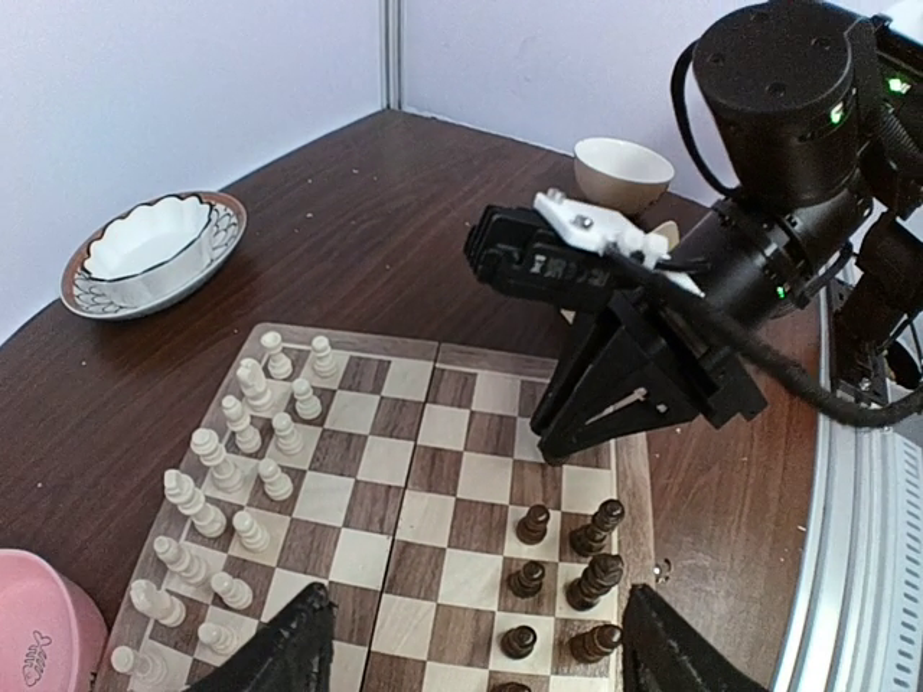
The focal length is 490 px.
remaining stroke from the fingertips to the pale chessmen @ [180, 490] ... 9 cm
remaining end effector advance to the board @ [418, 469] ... 16 cm
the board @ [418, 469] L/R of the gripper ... Left
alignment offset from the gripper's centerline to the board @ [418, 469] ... 3 cm left, 8 cm down
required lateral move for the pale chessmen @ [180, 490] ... Left
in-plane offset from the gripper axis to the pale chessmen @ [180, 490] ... 14 cm left, 5 cm down
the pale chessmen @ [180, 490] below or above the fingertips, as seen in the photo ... Above
